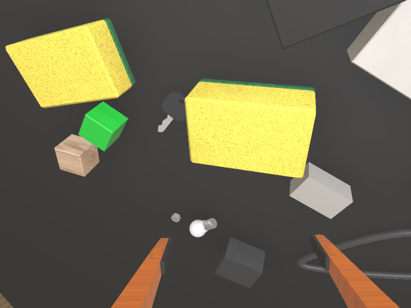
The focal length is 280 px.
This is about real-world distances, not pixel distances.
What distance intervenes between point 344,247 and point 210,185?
15.4 centimetres

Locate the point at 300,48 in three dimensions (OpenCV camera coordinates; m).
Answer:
(0.068, -0.075, 0.197)

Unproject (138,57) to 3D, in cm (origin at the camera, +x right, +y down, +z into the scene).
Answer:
(-5.6, -8.1, 23.9)

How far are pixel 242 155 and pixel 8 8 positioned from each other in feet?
0.771

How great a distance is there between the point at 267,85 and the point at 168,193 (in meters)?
0.175

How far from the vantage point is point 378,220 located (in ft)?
0.861

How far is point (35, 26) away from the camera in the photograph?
252 mm

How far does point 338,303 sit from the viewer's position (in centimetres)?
35.6

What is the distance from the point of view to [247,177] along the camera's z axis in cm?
28.0

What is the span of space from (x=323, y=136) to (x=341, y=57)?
6.5cm

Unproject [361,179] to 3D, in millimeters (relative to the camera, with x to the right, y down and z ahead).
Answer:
(138, 23, 243)

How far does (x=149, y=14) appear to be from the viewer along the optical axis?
21.6cm

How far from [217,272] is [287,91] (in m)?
0.239

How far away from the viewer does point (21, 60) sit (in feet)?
0.776

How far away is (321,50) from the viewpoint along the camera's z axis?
0.194 m

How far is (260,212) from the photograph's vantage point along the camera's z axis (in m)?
0.303

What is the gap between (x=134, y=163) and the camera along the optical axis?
315mm
